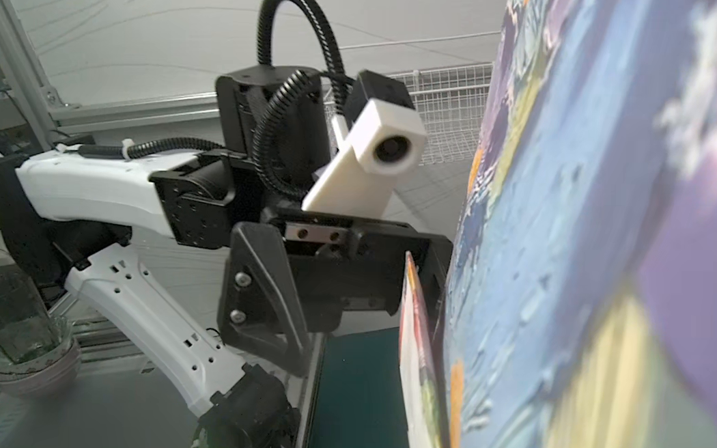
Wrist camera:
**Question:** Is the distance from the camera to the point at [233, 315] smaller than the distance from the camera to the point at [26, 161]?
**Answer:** Yep

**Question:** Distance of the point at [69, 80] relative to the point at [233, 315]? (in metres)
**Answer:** 0.627 m

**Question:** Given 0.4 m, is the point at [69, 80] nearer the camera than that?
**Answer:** Nope

